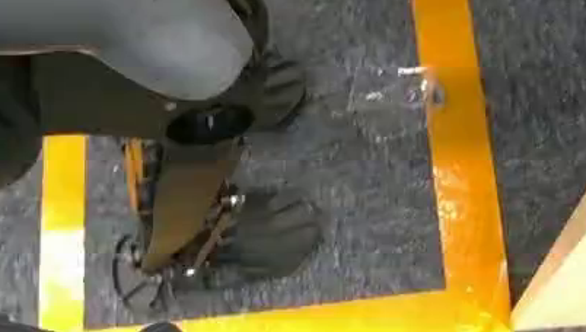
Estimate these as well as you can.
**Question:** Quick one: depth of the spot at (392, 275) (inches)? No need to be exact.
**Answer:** 26 inches

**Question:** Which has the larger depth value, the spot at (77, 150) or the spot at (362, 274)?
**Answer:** The spot at (77, 150)

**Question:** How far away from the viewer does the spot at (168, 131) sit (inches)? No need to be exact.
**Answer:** 13 inches

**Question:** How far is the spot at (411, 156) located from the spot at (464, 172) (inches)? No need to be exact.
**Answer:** 2 inches

